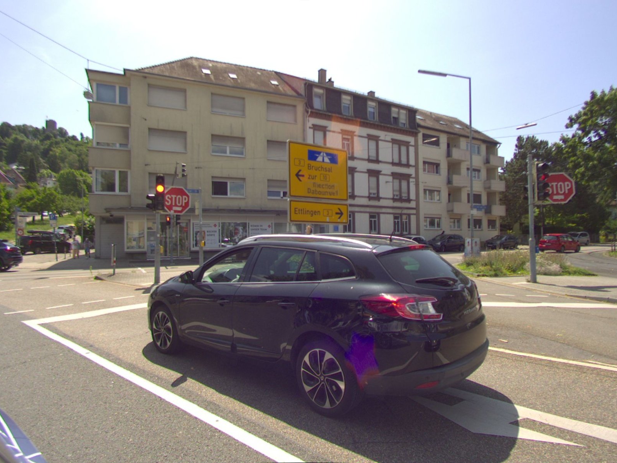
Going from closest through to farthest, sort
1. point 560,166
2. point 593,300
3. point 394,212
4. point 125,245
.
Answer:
point 593,300
point 125,245
point 394,212
point 560,166

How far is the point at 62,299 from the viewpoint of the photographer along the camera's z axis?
9.51 m

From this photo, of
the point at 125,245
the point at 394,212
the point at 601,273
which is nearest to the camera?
the point at 601,273

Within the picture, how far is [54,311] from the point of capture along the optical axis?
802 cm

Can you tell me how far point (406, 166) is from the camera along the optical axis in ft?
121

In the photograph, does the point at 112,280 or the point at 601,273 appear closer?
the point at 112,280

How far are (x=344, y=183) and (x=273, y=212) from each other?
2091 cm

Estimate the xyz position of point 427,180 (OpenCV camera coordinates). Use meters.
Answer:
(12.04, -5.04, 38.87)

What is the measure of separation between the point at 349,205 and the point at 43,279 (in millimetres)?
11911

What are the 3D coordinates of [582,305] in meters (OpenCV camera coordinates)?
(5.47, 1.44, 7.72)

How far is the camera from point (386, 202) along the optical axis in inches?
1400

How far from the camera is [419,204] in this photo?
38.0 meters

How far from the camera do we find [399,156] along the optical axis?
121ft

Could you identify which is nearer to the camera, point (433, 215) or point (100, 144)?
point (100, 144)

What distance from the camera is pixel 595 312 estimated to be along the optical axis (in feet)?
23.0

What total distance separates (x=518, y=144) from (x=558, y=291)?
49.3m

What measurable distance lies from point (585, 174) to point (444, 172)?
41.1ft

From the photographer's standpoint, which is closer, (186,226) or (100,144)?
(100,144)

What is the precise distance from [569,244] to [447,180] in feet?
41.4

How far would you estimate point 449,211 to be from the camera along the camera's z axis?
1576 inches

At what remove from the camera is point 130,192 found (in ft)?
83.7

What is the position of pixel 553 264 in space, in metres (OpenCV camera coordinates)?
(8.71, 1.14, 13.73)

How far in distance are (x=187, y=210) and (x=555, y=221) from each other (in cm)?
6204
